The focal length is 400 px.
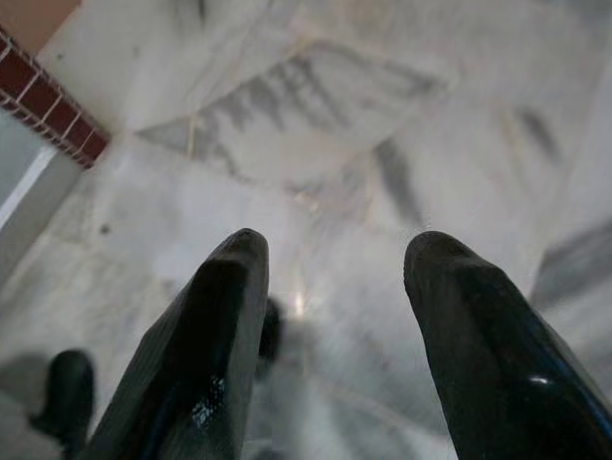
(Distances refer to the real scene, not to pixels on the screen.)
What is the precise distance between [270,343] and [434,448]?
0.984 ft

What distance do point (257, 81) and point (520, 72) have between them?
535 millimetres

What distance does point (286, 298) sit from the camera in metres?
0.659

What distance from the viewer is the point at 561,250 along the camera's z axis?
2.297 feet

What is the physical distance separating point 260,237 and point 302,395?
1.891ft

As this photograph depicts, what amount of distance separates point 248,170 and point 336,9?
388 mm

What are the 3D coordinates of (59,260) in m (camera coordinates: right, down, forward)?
(-0.411, 0.051, 0.663)

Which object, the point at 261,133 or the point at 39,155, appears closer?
the point at 39,155

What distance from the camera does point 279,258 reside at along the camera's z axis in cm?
67.3

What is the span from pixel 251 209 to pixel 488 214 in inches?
16.35

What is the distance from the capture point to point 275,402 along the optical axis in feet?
2.046

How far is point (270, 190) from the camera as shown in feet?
2.292

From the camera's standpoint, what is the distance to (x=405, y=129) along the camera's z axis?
73.6cm

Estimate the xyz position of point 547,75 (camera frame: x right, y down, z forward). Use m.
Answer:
(0.495, -0.317, 0.816)

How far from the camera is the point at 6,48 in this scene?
0.445m

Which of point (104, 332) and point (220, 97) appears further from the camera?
point (220, 97)

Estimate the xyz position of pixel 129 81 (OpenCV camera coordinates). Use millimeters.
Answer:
(-339, -286, 763)

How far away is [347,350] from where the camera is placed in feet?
2.114

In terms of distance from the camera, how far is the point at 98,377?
0.626 metres

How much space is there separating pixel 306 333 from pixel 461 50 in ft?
2.083

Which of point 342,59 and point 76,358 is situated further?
point 342,59
